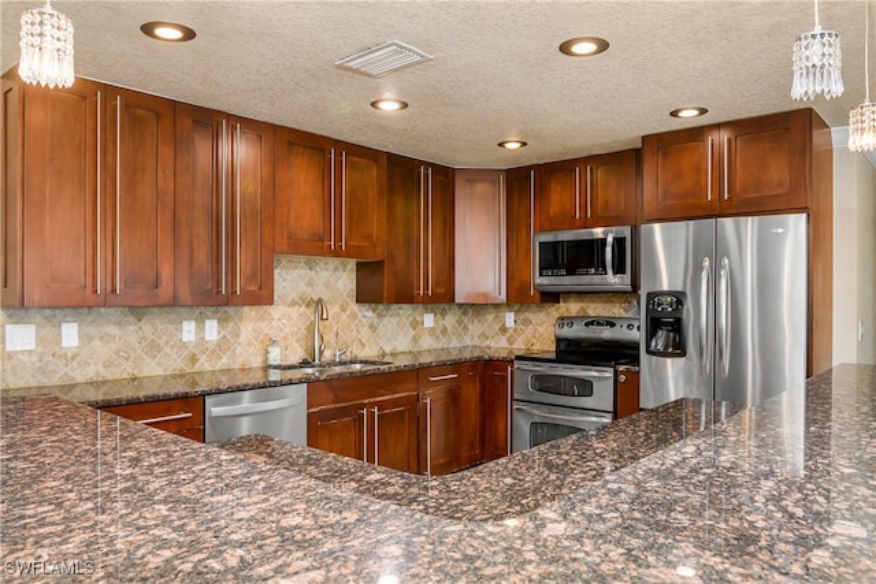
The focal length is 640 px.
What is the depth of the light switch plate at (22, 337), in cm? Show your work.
Edge pixels: (5, 337), (36, 337)
Real size ≈ 14.1 cm
Size in pixels = 36 − 5 = 31 px
Depth = focal length × real size / size in pixels = 640 × 14.1 / 31 = 291.1 cm
